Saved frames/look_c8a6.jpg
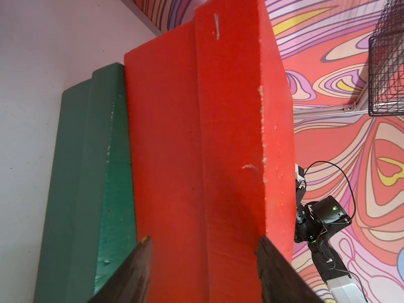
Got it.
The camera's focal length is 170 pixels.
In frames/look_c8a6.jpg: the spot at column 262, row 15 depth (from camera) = 3.8 inches
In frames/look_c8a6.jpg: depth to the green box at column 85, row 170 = 6.1 inches
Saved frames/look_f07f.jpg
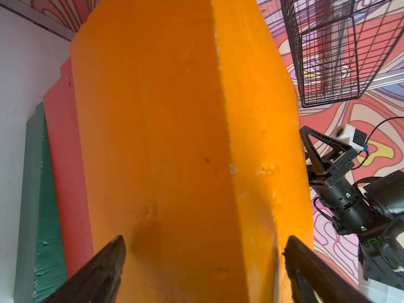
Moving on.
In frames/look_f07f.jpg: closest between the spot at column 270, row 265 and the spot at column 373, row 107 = The spot at column 270, row 265
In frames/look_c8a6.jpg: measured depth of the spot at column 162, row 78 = 5.1 inches
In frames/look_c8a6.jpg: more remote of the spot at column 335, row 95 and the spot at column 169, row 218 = The spot at column 335, row 95
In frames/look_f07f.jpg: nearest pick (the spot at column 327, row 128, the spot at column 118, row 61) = The spot at column 118, row 61
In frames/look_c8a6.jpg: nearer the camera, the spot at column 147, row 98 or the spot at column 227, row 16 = The spot at column 227, row 16
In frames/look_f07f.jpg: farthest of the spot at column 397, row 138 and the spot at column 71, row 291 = The spot at column 397, row 138
